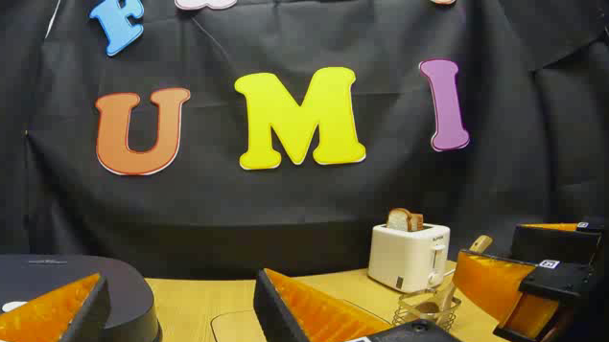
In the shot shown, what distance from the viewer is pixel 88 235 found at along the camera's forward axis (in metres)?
0.704

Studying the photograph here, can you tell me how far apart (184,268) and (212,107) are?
507 mm

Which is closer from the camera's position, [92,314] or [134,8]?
[92,314]

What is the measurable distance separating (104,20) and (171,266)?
3.239 feet

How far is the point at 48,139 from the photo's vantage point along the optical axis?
700mm

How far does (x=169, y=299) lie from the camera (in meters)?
0.588

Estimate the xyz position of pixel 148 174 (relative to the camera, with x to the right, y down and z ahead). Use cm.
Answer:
(-41.6, 1.6, 73.7)

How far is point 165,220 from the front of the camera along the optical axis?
0.729 m

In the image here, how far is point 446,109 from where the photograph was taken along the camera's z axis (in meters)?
0.767

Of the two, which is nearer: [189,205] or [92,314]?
[92,314]

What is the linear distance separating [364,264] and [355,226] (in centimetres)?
14.1

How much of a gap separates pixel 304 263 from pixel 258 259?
0.410 ft

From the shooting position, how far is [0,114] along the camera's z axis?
0.580 m

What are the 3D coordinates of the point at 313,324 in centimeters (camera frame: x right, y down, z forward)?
(0.9, 6.7, 10.7)

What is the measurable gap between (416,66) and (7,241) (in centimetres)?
137.6

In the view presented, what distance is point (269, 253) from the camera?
0.771 meters

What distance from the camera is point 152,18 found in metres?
0.788

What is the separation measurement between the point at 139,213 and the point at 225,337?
18.95 inches

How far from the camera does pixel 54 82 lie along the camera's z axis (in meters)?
0.734

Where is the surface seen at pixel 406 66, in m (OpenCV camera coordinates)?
(0.308, -0.310, 0.783)
